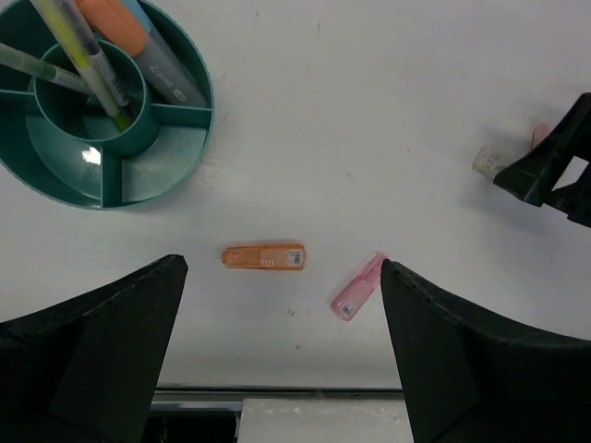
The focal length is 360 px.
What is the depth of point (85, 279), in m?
0.335
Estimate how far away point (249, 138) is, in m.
0.363
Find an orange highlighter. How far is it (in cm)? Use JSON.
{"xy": [283, 256], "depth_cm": 37.0}
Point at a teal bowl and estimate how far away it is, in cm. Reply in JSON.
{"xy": [77, 170], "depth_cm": 30.2}
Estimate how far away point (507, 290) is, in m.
0.466
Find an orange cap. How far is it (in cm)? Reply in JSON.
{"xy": [109, 16], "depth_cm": 21.6}
